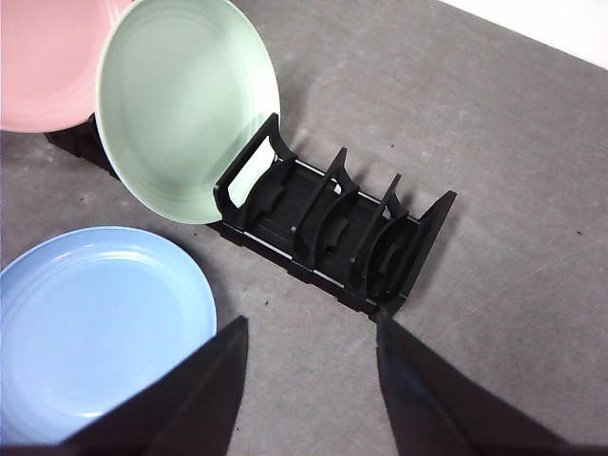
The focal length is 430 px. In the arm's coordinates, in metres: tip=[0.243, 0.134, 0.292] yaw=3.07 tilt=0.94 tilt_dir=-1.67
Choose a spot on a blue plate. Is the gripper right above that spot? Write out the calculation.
Blue plate: pixel (108, 304)
Going straight down, the gripper lands at: (298, 440)
Error right in the picture ≈ -0.173 m
Error up in the picture ≈ 0.107 m
Picture right, in the arm's axes = (cos(yaw), sin(yaw)) = (cos(3.07), sin(3.07)) = (-0.997, 0.072)
Picture up, in the arm's axes = (-sin(yaw), cos(yaw)) = (-0.072, -0.997)
Move = error right × picture right + error up × picture up = -0.173 × (-0.997, 0.072) + 0.107 × (-0.072, -0.997) = (0.165, -0.119) m
Goal = tip + move = (0.243, 0.134) + (0.165, -0.119) = (0.408, 0.015) m
Length of the move = √(0.165² + (-0.119)²) = 0.203 m
Lined up (within 0.02 m)? 0.203 ≥ 0.02, so no
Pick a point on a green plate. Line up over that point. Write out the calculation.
Green plate: pixel (186, 81)
Going straight down, the gripper lands at: (298, 440)
Error right in the picture ≈ -0.109 m
Error up in the picture ≈ 0.278 m
Picture right, in the arm's axes = (cos(yaw), sin(yaw)) = (cos(3.07), sin(3.07)) = (-0.997, 0.072)
Picture up, in the arm's axes = (-sin(yaw), cos(yaw)) = (-0.072, -0.997)
Move = error right × picture right + error up × picture up = -0.109 × (-0.997, 0.072) + 0.278 × (-0.072, -0.997) = (0.089, -0.285) m
Goal = tip + move = (0.243, 0.134) + (0.089, -0.285) = (0.332, -0.151) m
Length of the move = √(0.089² + (-0.285)²) = 0.299 m
Lined up before the move (within 0.02 m)? 0.299 ≥ 0.02, so no
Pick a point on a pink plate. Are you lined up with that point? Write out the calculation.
Pink plate: pixel (53, 38)
Going straight down, the gripper lands at: (298, 440)
Error right in the picture ≈ -0.238 m
Error up in the picture ≈ 0.321 m
Picture right, in the arm's axes = (cos(yaw), sin(yaw)) = (cos(3.07), sin(3.07)) = (-0.997, 0.072)
Picture up, in the arm's axes = (-sin(yaw), cos(yaw)) = (-0.072, -0.997)
Move = error right × picture right + error up × picture up = -0.238 × (-0.997, 0.072) + 0.321 × (-0.072, -0.997) = (0.214, -0.337) m
Goal = tip + move = (0.243, 0.134) + (0.214, -0.337) = (0.457, -0.203) m
Length of the move = √(0.214² + (-0.337)²) = 0.399 m
Lined up (within 0.02 m)? 0.399 ≥ 0.02, so no
